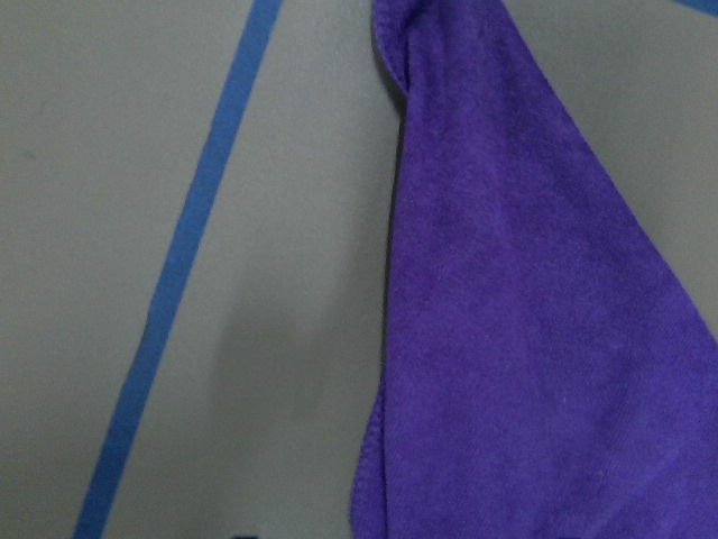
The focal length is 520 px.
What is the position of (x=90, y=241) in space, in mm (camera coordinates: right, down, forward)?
(-97, -9, 186)

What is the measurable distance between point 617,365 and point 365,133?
12.8 cm

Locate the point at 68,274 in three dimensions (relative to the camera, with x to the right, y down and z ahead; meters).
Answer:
(-0.104, 0.002, 0.186)

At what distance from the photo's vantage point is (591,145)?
0.197m

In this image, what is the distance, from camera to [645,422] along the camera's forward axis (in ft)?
0.629

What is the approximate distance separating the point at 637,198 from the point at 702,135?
36 mm

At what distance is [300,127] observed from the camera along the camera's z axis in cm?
19.0

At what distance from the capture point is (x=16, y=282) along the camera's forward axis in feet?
0.606

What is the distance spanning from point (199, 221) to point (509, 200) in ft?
0.371

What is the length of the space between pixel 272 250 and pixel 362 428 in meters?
0.074

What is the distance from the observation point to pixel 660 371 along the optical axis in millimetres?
192

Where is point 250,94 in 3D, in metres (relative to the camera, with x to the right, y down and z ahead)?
(-0.040, -0.063, 0.189)

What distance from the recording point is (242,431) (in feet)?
0.623

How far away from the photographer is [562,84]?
0.196m

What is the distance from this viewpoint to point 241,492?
0.624ft

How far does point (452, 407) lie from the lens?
0.185 m

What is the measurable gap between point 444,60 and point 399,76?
0.055 feet

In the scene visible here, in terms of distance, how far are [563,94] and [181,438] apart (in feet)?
0.626
